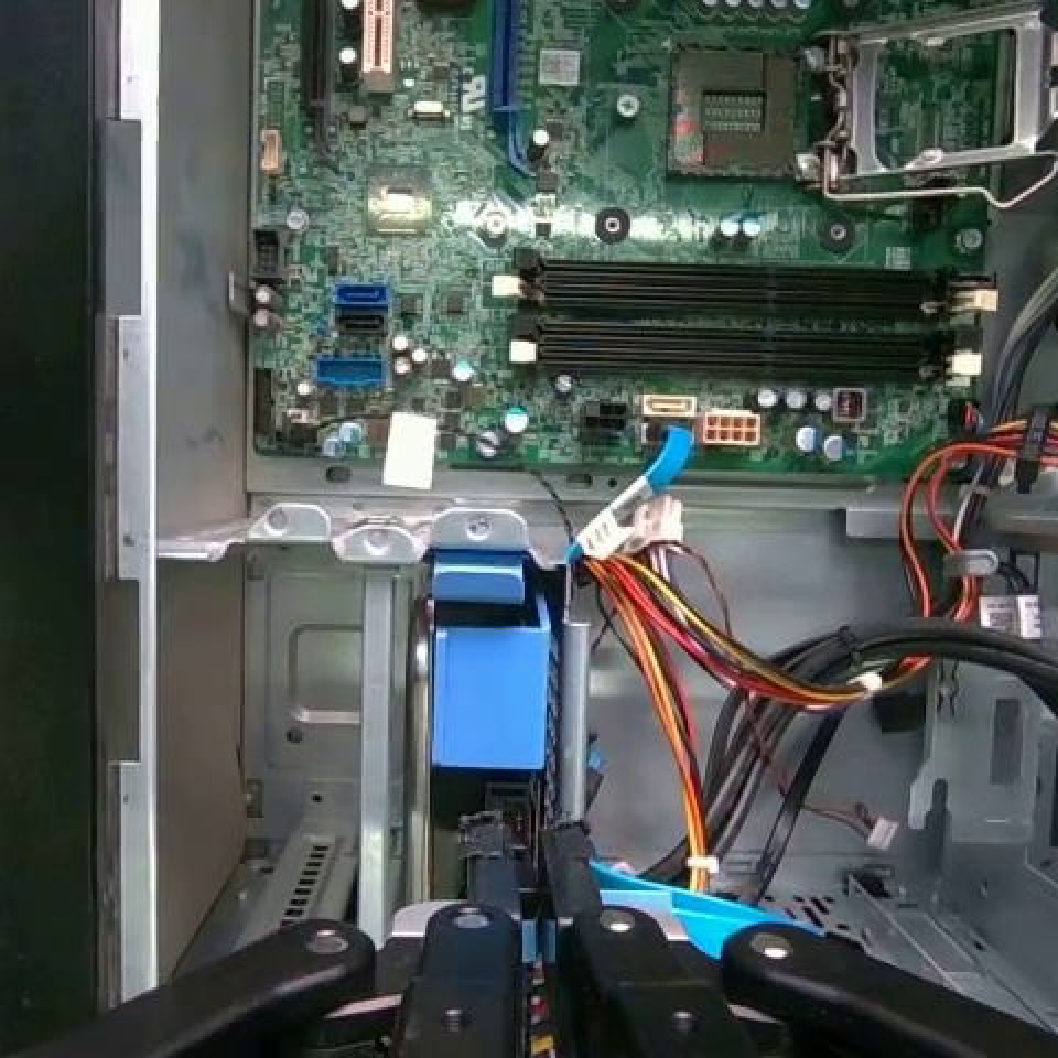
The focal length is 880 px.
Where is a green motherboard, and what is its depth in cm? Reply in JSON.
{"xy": [543, 230], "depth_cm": 29.1}
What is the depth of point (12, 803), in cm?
14.5
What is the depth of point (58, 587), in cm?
14.3
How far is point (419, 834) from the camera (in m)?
0.169
